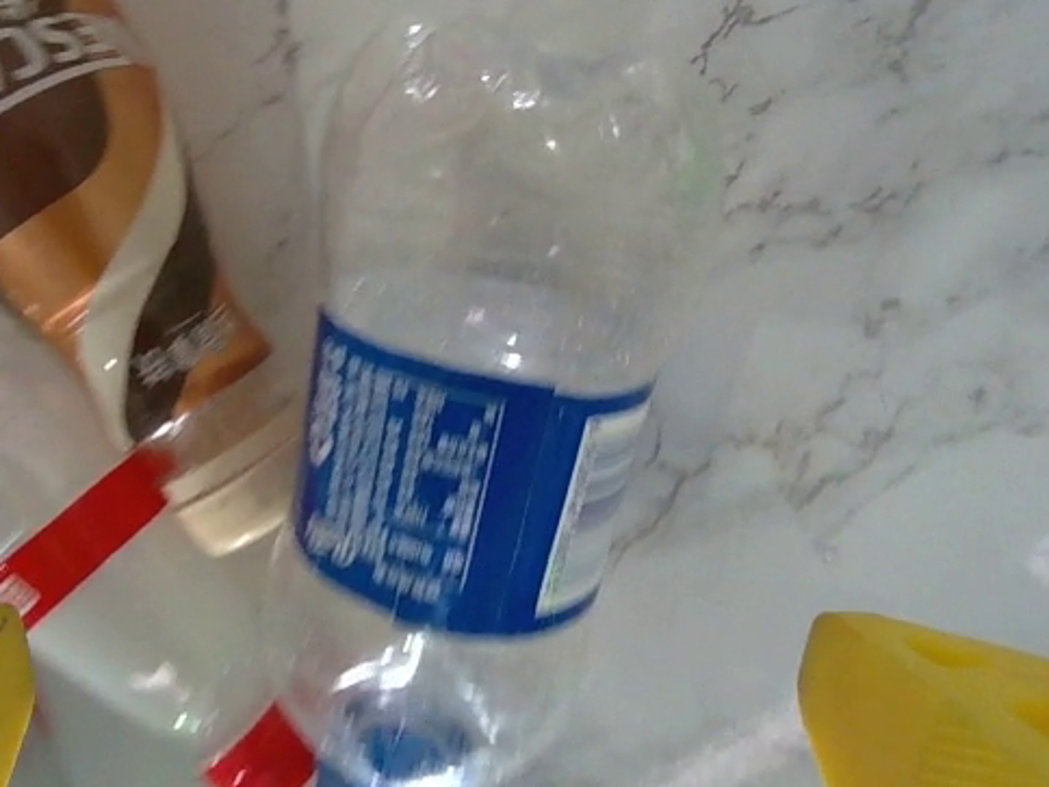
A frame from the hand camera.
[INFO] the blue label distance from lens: 12 cm
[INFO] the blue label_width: 5 cm
